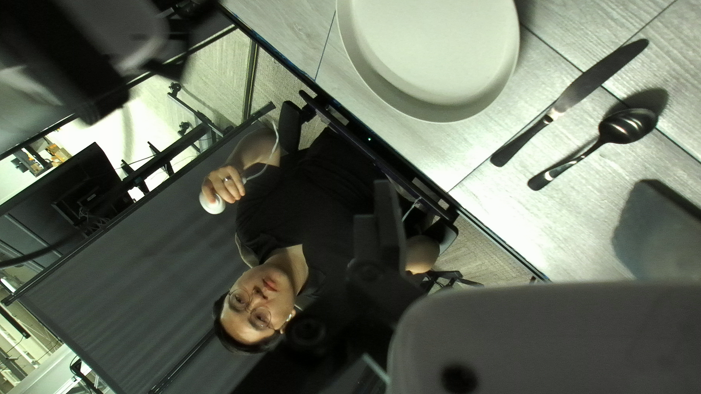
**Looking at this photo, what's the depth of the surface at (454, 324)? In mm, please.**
76 millimetres

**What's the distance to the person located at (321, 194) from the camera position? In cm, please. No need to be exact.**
90 centimetres

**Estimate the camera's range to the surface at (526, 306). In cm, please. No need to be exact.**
8 centimetres

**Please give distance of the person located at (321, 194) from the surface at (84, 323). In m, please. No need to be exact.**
0.72 metres

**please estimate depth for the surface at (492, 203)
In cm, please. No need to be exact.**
63 centimetres

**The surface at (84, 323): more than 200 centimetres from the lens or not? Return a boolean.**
False

